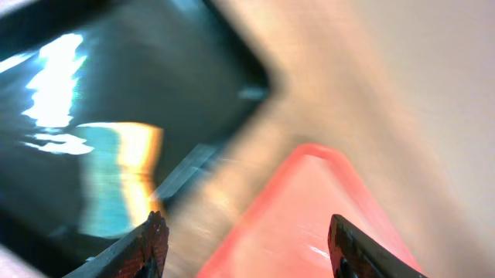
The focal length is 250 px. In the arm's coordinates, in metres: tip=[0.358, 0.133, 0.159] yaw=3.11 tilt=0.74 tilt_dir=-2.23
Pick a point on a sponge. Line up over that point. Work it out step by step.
Sponge: pixel (124, 174)
Going straight down, the gripper lands at: (162, 191)
Gap right in the image ≈ -0.036 m
Gap up in the image ≈ 0.017 m
Image right, in the arm's axes = (cos(yaw), sin(yaw)) = (cos(3.11), sin(3.11)) = (-1.000, 0.032)
Image up, in the arm's axes = (-sin(yaw), cos(yaw)) = (-0.032, -1.000)
Move = gap right * image right + gap up * image up = -0.036 * (-1.000, 0.032) + 0.017 * (-0.032, -1.000) = (0.035, -0.018) m
Target = tip + move = (0.358, 0.133) + (0.035, -0.018) = (0.393, 0.115) m
Distance to move = sqrt(0.035^2 + (-0.018)^2) = 0.039 m
Lined up before moving (within 0.02 m)? 0.039 >= 0.02, so no
